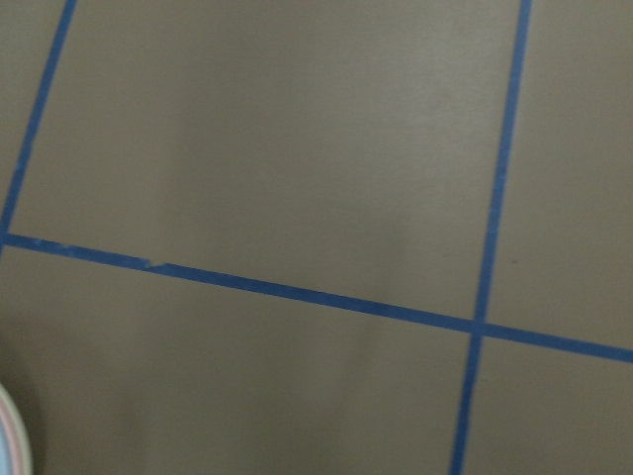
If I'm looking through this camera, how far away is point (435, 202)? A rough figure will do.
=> Approximately 15 in.
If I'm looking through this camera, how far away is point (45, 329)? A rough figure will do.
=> Approximately 14 in.
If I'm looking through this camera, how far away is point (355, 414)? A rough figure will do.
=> Approximately 14 in.
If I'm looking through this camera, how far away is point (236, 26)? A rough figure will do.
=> Approximately 16 in.
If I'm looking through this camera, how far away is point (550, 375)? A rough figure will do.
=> Approximately 14 in.
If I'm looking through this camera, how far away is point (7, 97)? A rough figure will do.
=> Approximately 15 in.
